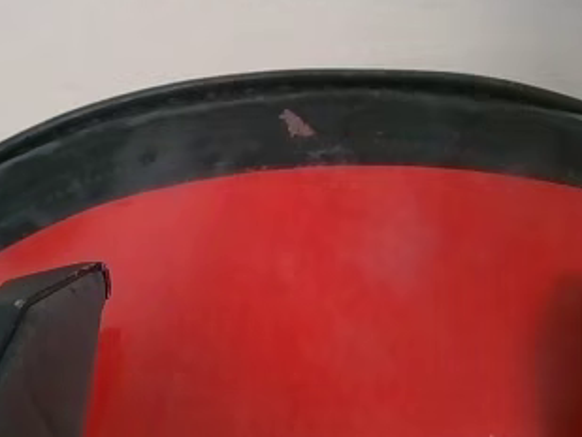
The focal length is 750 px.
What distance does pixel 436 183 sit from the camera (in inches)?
4.81

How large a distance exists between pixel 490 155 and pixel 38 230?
0.250 feet

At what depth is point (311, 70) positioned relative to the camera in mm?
133

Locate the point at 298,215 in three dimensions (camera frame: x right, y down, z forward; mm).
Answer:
(1, 0, 121)

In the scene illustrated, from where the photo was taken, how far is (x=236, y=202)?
0.123 metres

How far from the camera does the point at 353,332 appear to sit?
0.108 meters

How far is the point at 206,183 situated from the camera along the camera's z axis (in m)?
0.126

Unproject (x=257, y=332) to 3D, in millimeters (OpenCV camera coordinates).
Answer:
(-5, 17, 109)

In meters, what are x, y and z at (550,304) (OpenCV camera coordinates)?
(0.038, 0.013, 0.108)

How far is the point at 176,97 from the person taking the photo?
132 millimetres

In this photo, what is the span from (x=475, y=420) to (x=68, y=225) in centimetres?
7.1

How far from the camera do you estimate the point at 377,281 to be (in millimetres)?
113

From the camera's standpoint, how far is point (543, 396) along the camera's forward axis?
0.100 metres

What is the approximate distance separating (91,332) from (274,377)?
0.026 m

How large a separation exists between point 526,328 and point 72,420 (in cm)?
6.3

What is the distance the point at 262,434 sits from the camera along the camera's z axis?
3.95 inches
